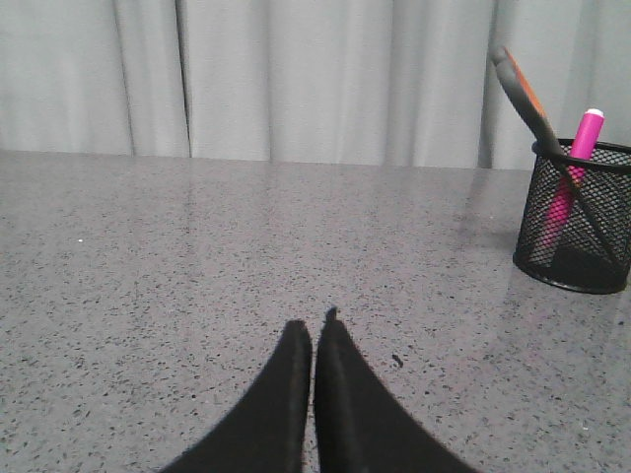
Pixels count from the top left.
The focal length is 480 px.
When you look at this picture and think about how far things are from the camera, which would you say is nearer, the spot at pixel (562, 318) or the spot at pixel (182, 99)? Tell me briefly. The spot at pixel (562, 318) is the nearer one.
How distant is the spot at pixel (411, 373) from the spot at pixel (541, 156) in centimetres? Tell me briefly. That's roughly 19.5 centimeters.
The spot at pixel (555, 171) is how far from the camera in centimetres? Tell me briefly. The depth is 34.6 centimeters.
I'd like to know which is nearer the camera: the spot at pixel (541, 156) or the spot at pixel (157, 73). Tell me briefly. Looks like the spot at pixel (541, 156).
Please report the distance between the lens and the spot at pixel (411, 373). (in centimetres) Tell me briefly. 26.1 centimeters from the camera.
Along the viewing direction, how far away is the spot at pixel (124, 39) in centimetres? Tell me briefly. Maybe 59.4 centimeters.
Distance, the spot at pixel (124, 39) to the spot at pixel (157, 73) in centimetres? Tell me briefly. The distance is about 5.4 centimeters.
